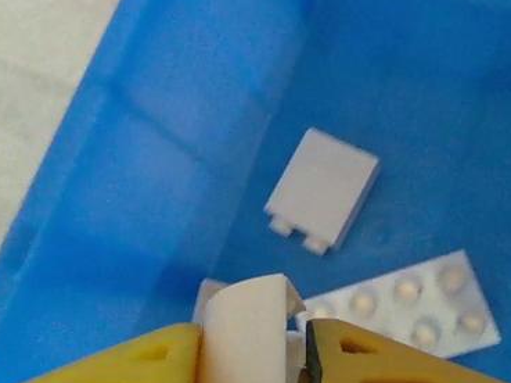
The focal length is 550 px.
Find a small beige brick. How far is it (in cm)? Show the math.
Location: (321, 188)
Edges: (299, 231), (345, 144)
Size in the image = √((345 − 299)² + (231 − 144)²) = 98 px
Physical size ≈ 3.9 cm
Depth = focal length × physical size / size in the image = 550 × 3.9 / 98 = 21.9 cm
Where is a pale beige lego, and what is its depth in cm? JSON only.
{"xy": [244, 319], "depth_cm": 7.7}
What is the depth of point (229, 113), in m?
0.217
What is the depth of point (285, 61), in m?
0.248
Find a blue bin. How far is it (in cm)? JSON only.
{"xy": [154, 160], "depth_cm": 17.8}
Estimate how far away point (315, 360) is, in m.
0.075
